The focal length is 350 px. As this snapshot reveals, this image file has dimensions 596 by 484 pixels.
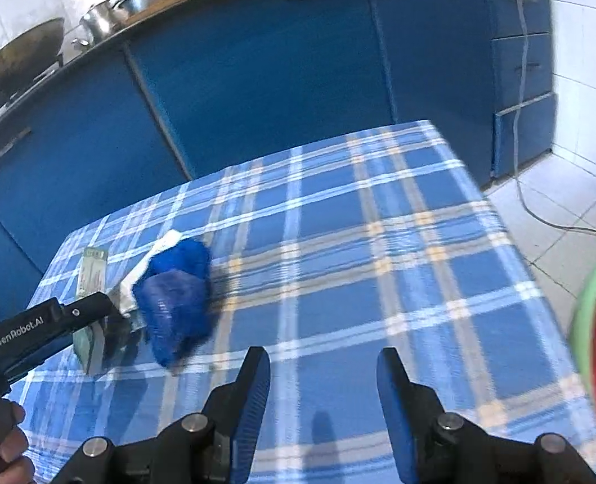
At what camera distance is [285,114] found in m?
0.65

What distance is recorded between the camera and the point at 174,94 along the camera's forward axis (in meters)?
0.54

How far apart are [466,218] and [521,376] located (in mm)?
130

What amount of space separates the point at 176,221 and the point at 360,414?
0.29 metres

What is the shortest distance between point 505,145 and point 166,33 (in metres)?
1.02

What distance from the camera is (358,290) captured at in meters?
0.22

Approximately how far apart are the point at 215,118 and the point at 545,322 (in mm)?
597

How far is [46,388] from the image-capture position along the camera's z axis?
24.9cm

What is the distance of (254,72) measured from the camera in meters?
0.58

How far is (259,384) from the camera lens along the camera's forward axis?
0.10m

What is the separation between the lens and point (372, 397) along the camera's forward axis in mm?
164

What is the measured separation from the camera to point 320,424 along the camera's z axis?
0.16 metres

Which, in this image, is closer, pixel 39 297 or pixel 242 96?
pixel 39 297

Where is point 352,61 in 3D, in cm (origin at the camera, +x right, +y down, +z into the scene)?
(10.5, -37.5, 63.9)

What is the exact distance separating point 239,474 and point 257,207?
284 millimetres

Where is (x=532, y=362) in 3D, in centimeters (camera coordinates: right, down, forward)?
(12.2, 6.2, 14.2)

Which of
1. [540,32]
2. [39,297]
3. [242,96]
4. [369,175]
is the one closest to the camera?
[369,175]

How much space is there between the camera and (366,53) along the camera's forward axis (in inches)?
25.15

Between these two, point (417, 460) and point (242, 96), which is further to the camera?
point (242, 96)

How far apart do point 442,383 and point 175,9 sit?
62.6 cm

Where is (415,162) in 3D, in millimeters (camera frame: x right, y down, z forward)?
(110, -77, 308)

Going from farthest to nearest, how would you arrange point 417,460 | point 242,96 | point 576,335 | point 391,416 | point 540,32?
point 540,32 > point 242,96 > point 576,335 > point 391,416 > point 417,460
